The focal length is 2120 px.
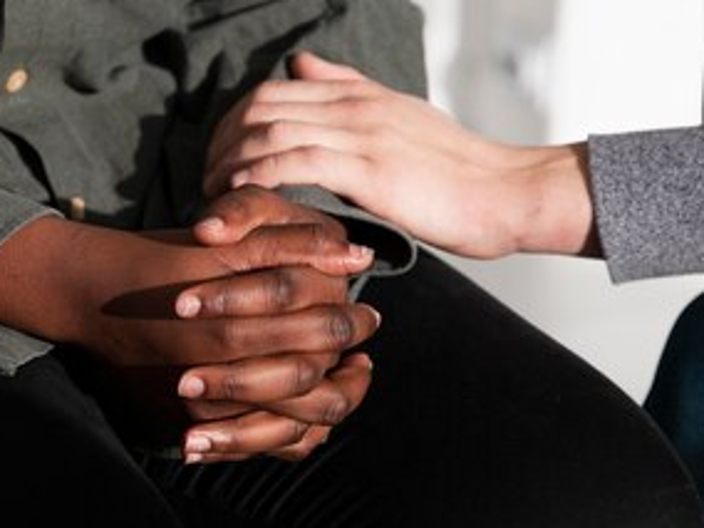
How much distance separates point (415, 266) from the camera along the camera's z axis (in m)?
1.30

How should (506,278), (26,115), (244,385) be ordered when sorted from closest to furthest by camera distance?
1. (244,385)
2. (26,115)
3. (506,278)

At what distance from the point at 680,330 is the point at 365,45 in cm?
27

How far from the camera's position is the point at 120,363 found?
1128mm

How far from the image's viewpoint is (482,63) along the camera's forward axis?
8.97 ft

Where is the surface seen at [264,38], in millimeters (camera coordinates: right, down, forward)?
(-57, -146, 1371)

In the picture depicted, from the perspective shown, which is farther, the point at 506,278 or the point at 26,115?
the point at 506,278

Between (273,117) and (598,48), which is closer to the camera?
(273,117)

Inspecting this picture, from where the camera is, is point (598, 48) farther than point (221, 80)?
Yes

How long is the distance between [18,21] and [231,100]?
161 millimetres

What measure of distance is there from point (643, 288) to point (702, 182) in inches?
55.7

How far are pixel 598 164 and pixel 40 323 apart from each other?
35cm

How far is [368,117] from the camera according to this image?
126 centimetres

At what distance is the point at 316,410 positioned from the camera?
111cm

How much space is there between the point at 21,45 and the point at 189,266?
247 mm

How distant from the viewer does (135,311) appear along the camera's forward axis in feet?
3.61

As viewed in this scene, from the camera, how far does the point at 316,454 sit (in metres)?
1.16

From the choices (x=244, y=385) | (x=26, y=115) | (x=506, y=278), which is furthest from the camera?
(x=506, y=278)

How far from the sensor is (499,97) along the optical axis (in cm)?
273

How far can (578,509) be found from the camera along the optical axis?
1120mm

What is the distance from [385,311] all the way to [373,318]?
0.09 m

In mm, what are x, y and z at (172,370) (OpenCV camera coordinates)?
(-94, 56, 1116)

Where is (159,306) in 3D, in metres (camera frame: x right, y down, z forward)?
(-0.10, 0.02, 1.10)
